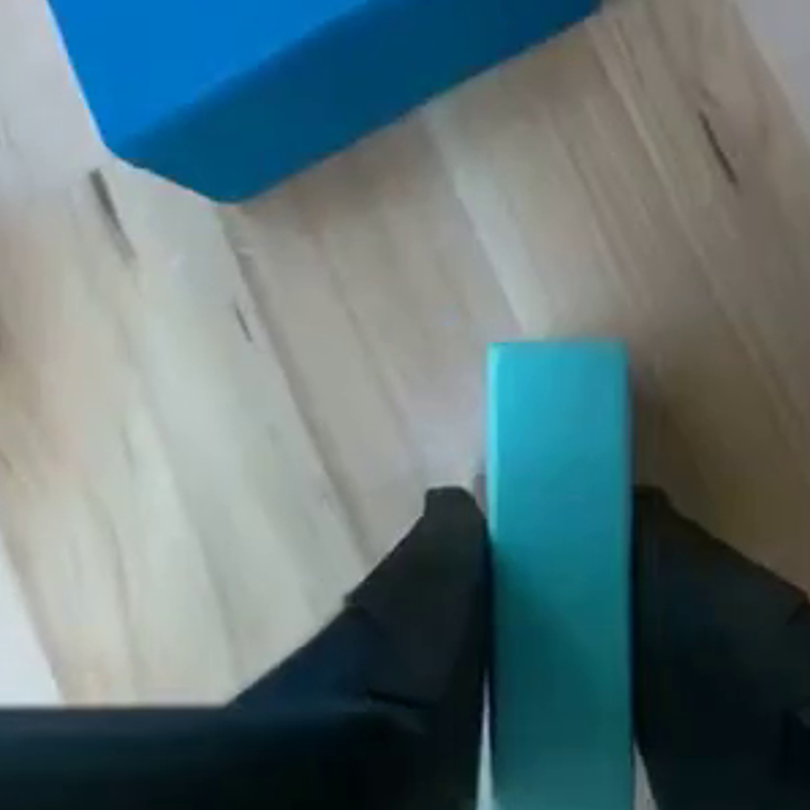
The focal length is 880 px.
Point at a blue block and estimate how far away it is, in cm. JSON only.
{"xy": [275, 9], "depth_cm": 9.7}
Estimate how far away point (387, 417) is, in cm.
12.3
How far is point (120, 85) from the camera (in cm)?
10.0
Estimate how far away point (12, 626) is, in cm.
13.4
